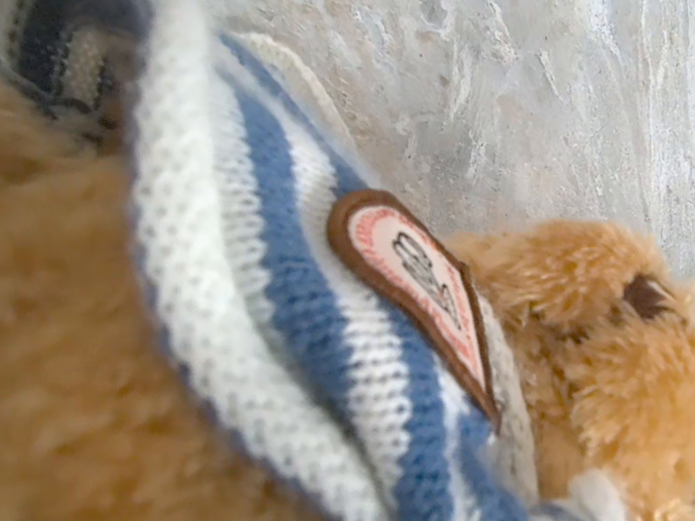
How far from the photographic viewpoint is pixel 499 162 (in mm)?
247

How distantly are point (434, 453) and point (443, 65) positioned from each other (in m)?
0.189

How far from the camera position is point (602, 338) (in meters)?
0.105

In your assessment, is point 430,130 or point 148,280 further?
point 430,130

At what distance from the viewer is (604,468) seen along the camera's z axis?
0.097m

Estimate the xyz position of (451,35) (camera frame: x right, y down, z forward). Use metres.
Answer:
(0.044, -0.086, 0.237)

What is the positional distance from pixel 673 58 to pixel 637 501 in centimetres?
37.5

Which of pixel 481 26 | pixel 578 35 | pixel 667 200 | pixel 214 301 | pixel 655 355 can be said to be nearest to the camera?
pixel 214 301

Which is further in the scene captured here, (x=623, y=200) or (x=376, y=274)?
(x=623, y=200)

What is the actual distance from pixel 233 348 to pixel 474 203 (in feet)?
0.585

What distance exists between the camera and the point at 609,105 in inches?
12.35

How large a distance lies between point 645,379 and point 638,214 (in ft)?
0.830

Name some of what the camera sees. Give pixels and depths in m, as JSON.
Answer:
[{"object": "blue-and-white striped shirt", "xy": [287, 292], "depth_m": 0.075}]

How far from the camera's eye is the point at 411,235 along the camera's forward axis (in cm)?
9.4

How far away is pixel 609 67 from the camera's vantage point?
1.044 ft

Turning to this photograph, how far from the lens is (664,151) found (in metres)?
0.353

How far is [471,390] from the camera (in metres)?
0.083

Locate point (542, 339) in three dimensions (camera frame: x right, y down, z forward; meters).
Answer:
(0.038, 0.015, 0.109)
